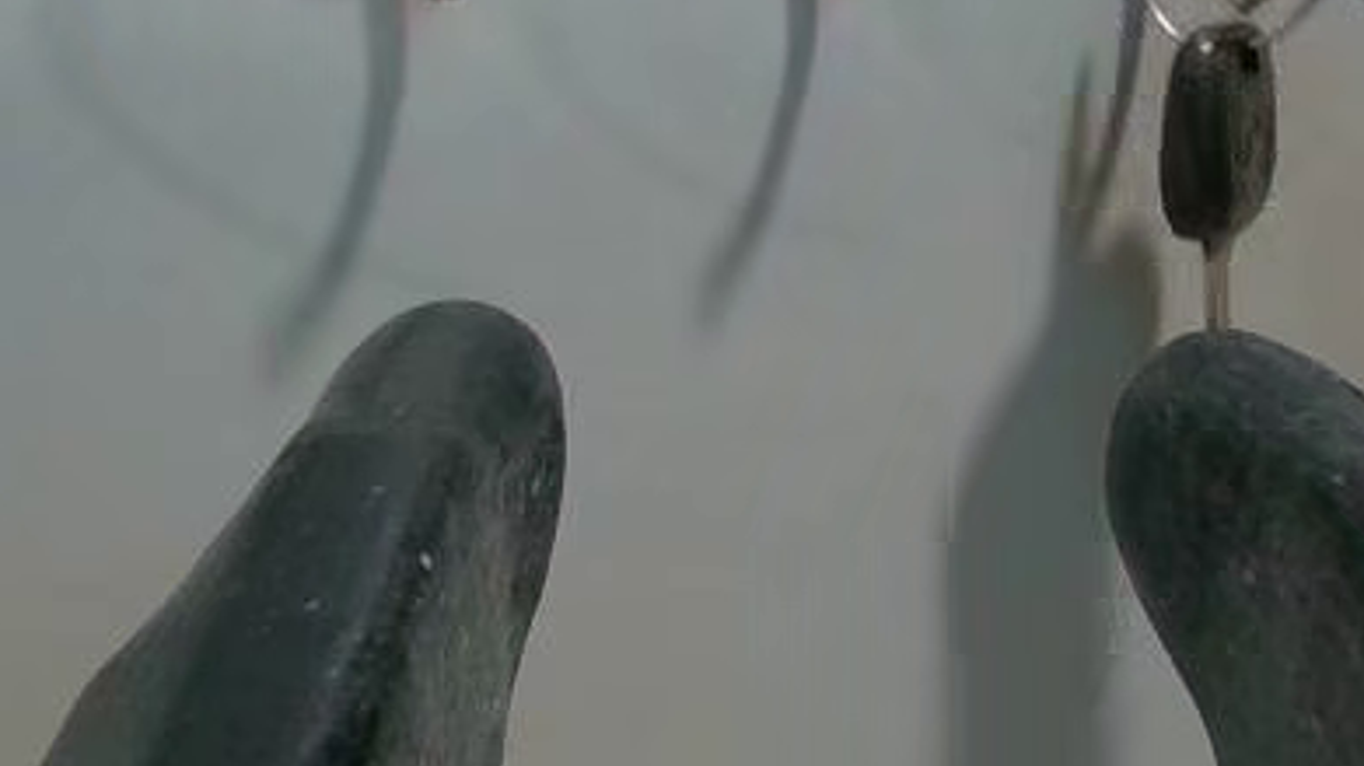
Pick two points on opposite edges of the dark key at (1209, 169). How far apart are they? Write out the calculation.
Physical span ~ 2.0 cm
Edges: (1159, 169), (1274, 169)
Span in pixels = 1274 - 1159 = 115 px
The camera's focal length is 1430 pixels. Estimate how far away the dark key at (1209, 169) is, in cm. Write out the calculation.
Depth = focal length * physical span / span in pixels = 1430 * 2.0 / 115 = 24.9 cm
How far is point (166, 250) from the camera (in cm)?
18.0
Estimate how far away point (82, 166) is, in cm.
17.5
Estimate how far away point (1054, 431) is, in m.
0.238
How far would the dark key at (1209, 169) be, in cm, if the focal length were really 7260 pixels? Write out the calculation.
Depth = focal length * physical span / span in pixels = 7260 * 2.0 / 115 = 126.3 cm
